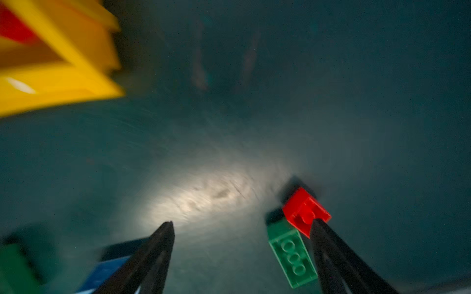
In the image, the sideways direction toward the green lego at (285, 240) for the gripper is right.
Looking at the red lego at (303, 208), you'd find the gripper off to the left in this shot.
